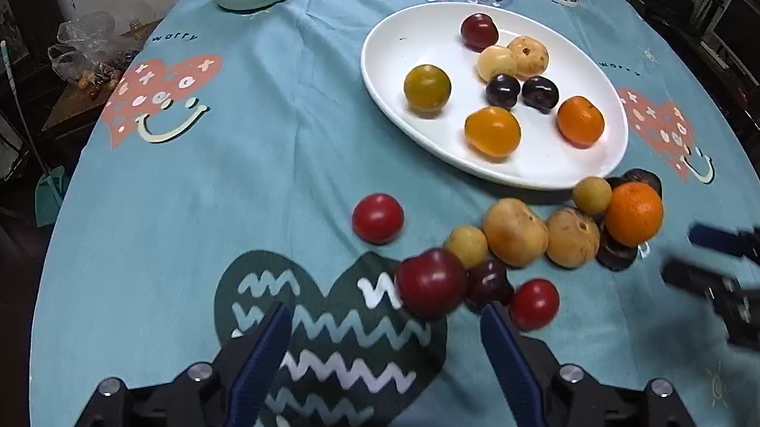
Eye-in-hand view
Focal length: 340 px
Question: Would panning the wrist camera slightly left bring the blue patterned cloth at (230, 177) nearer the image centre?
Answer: Yes.

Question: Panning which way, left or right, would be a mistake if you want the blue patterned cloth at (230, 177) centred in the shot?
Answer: Right.

